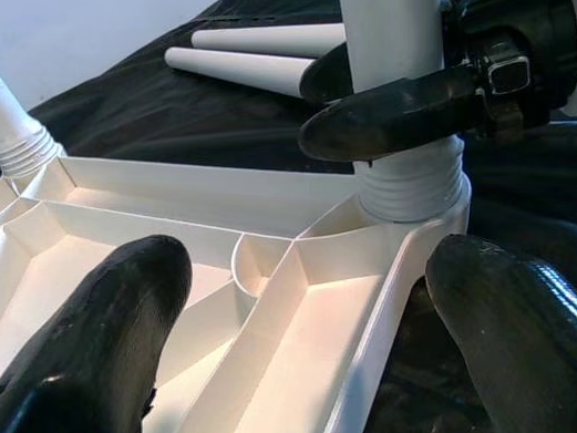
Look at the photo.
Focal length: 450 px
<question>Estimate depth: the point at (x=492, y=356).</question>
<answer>3.1in</answer>
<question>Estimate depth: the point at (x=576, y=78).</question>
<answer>5.7in</answer>
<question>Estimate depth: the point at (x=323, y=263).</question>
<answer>8.4in</answer>
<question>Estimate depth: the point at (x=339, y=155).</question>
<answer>6.4in</answer>
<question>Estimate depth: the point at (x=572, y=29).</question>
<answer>5.5in</answer>
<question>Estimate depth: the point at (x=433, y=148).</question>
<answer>7.1in</answer>
